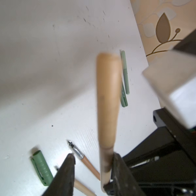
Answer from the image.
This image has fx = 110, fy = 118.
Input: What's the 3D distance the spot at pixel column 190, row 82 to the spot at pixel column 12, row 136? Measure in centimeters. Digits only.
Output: 20.5
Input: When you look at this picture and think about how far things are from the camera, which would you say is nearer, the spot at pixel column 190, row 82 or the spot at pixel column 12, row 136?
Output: spot at pixel column 190, row 82
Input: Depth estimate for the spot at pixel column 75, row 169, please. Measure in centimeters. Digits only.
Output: 21.9
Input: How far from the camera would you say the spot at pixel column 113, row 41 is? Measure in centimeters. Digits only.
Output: 35.7
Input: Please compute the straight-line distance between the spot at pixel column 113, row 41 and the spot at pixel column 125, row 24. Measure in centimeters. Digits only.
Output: 13.1
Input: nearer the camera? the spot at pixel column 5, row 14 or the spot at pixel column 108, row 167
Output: spot at pixel column 108, row 167
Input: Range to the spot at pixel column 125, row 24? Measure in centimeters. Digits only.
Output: 42.5
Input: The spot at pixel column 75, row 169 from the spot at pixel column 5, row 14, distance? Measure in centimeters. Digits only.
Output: 27.9
